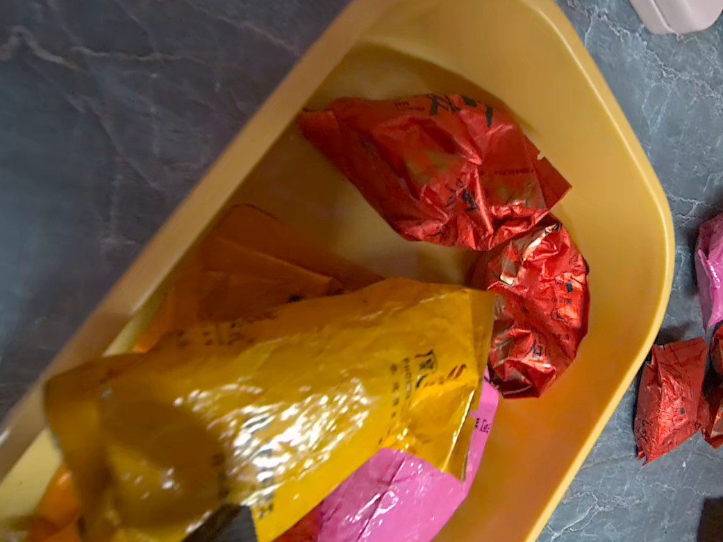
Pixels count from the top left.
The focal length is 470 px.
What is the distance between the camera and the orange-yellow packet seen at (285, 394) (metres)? Around 0.110 m.
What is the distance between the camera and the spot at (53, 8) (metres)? Around 0.146 m.
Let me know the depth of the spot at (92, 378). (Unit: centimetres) Around 10.1 cm.
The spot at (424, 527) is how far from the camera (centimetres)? Around 18.1 cm.
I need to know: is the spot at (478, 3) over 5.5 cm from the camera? Yes.
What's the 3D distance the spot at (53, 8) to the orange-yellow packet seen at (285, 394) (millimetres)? Around 116 mm.
